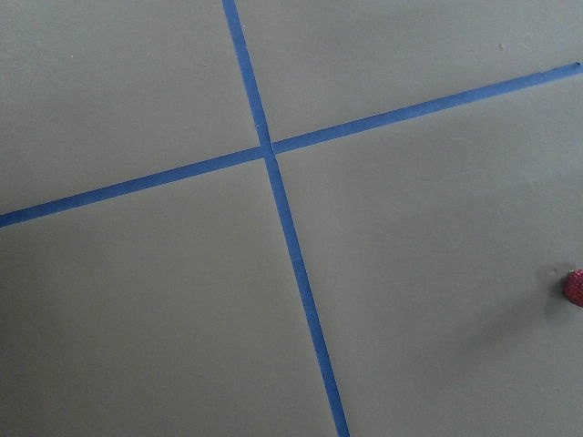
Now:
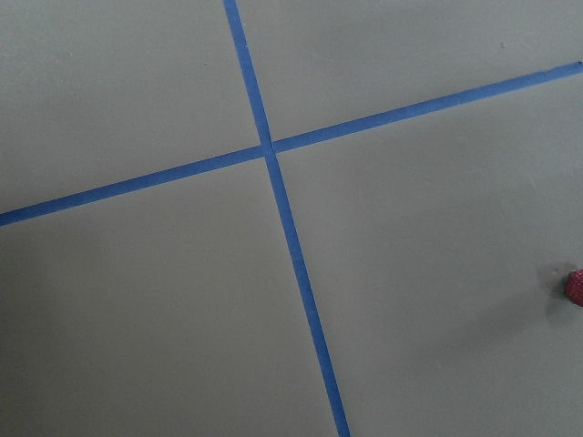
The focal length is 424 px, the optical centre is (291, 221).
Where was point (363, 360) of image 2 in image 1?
[362, 361]
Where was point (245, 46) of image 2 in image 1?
[245, 48]
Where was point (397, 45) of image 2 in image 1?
[396, 47]
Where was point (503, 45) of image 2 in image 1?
[501, 47]
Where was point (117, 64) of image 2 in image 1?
[118, 65]
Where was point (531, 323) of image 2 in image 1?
[530, 323]
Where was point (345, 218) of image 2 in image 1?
[345, 219]
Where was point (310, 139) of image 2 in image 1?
[309, 140]
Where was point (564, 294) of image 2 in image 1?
[563, 294]
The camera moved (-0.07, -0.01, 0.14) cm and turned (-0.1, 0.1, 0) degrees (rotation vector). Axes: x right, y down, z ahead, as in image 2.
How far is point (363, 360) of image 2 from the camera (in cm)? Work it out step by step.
Same point in image 1: (362, 361)
Lens distortion: small
Without the rotation = (362, 361) rotated by (0.1, -0.1, 0) degrees = (361, 360)
Parallax in x = 361 - 363 = -2 px, too small to triangulate
Depth by eye ≈ 35.4 cm
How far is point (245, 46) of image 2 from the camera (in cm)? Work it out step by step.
Same point in image 1: (245, 48)
Lens distortion: small
Without the rotation = (245, 48) rotated by (0.1, -0.1, 0) degrees = (244, 47)
Parallax in x = 244 - 245 = -1 px, too small to triangulate
Depth by eye ≈ 34.0 cm
